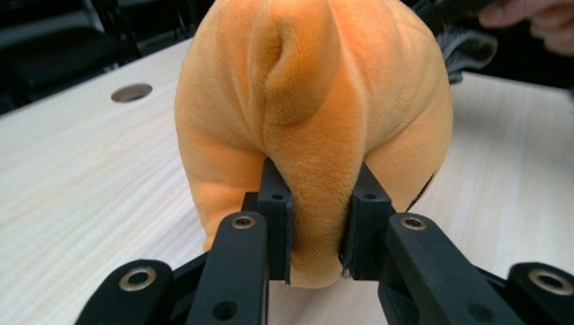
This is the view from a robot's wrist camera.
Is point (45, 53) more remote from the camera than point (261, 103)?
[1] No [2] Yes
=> 2
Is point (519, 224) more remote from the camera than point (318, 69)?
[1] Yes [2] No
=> 1
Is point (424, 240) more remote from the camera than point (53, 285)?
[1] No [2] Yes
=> 1
